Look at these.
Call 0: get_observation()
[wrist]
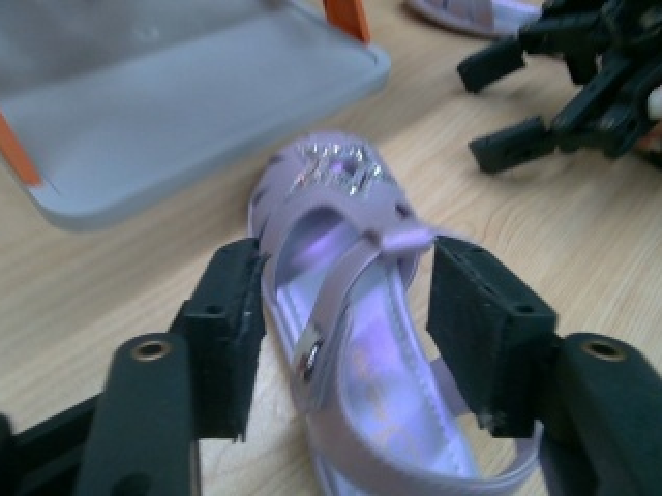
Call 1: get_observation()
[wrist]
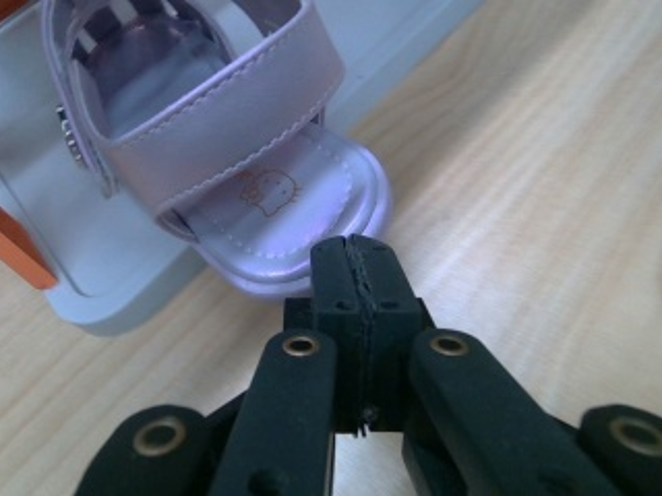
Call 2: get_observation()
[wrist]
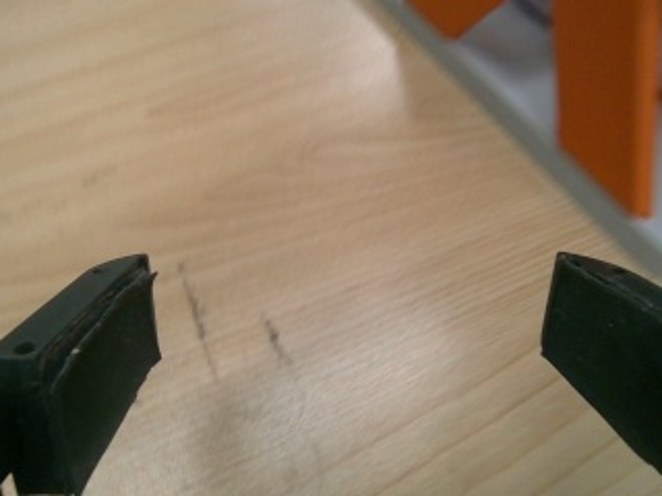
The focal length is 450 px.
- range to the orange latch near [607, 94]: 144 millimeters
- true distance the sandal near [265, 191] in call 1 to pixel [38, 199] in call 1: 131 millimeters
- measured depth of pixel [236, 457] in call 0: 154 millimeters
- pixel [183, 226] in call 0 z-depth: 210 millimeters
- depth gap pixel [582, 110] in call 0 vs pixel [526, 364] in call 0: 161 millimeters
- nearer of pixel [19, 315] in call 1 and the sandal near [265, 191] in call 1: The sandal near [265, 191] in call 1
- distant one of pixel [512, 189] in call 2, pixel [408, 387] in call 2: Pixel [512, 189] in call 2
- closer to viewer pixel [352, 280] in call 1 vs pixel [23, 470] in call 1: Pixel [352, 280] in call 1
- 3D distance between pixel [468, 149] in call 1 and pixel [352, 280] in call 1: 90 millimeters
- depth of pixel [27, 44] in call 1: 250 millimeters
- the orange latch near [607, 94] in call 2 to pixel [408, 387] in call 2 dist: 110 millimeters
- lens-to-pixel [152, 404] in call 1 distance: 133 millimeters
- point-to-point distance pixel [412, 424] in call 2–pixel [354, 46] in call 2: 172 millimeters
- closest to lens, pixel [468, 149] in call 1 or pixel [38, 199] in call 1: Pixel [468, 149] in call 1
